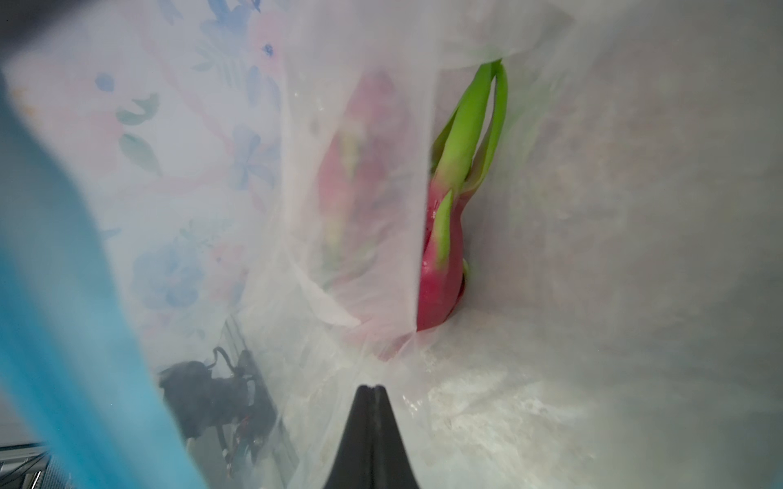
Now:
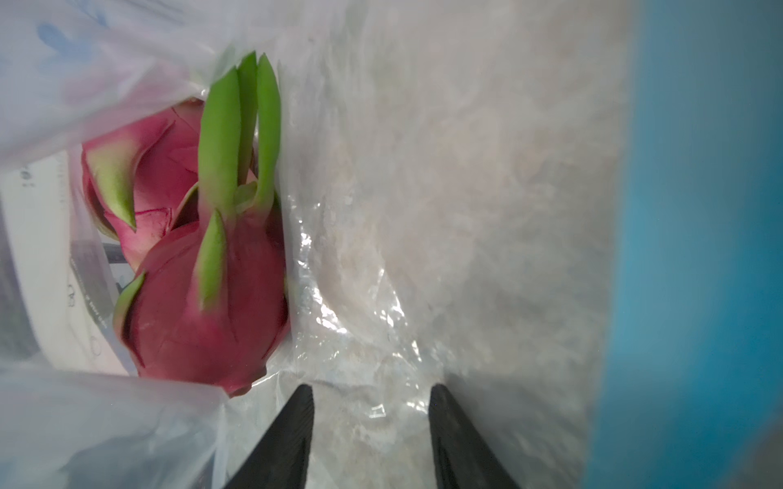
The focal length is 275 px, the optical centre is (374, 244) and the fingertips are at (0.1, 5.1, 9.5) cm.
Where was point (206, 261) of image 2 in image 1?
[442, 229]
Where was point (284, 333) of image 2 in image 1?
[458, 304]
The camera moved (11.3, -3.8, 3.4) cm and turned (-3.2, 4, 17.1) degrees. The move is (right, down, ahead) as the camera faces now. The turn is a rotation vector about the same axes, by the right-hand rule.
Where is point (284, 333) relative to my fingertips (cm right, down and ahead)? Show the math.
In image 1: (458, 304)
Lens distortion: small
Without the rotation = (458, 304) rotated by (3.2, -4, -17.1) degrees = (448, 264)
Disparity in x = 448 - 284 = 164 px
Pixels from centre = 448 - 374 = 74 px
Depth = (focal length * move right - pixels from centre * move ahead) / disparity = (275 * 11.3 - 74 * 3.4) / 164 = (3107.5 - 251.6) / 164 = 2855.9 / 164 = 17.4 cm
Right of the camera: about -5.7 cm
Down from the camera: about 5.3 cm
Offset = (right, down, depth) - fingertips = (-5.7, 5.3, 17.4) - (0.1, 5.1, 9.5) = (-5.8, 0.2, 7.9) cm
Is that point where the fingertips would close? no
